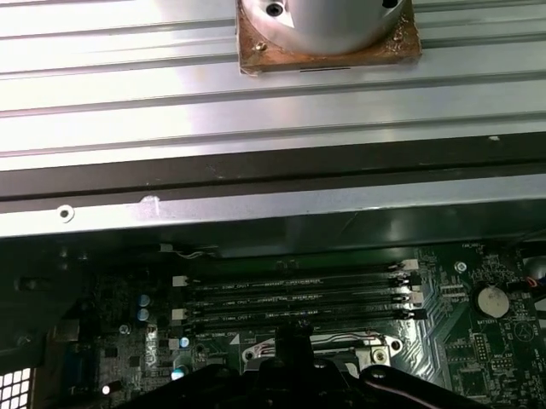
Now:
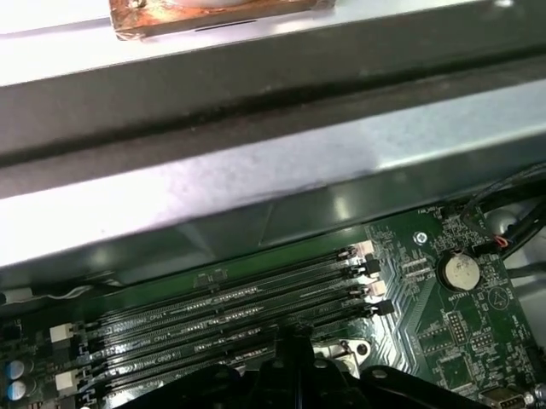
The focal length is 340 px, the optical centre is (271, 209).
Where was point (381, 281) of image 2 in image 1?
[420, 293]
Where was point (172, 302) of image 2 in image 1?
[255, 278]
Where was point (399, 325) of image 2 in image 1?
[430, 333]
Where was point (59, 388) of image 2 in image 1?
[173, 318]
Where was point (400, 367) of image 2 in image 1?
[425, 368]
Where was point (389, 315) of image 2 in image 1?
[423, 323]
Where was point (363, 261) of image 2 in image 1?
[408, 275]
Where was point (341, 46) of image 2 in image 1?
[414, 151]
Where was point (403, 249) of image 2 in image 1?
[444, 273]
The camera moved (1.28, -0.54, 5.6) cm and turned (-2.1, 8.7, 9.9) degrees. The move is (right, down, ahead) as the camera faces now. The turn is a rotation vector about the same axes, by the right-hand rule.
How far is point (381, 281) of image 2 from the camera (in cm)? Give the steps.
Match in image 1: (420, 293)
Lens distortion: small
With the camera's turn undone = (420, 293) rotated by (2.1, -8.7, -9.9) degrees = (371, 255)
Shift in y = 255 - 281 = -26 px
Pixels from centre = 255 - 209 = 46 px
Depth = (focal length · move down - pixels from centre · move ahead) / shift = (340 · (-0.54) - 46 · 5.6) / (-26) = (-183.6 - 257.6) / (-26) = -441.2 / (-26) = 17.0 cm
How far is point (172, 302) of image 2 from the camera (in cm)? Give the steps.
Match in image 1: (255, 278)
Lens distortion: small
With the camera's turn undone = (255, 278) rotated by (2.1, -8.7, -9.9) degrees = (214, 272)
Shift in x = 214 - 172 = 42 px
Pixels from centre = 214 - 271 = -57 px
Depth = (focal length · move right - pixels from centre · move ahead) / shift = (340 · 1.28 - (-57) · 5.6) / 42 = (435.2 - (-319.2)) / 42 = 754.4 / 42 = 18.0 cm
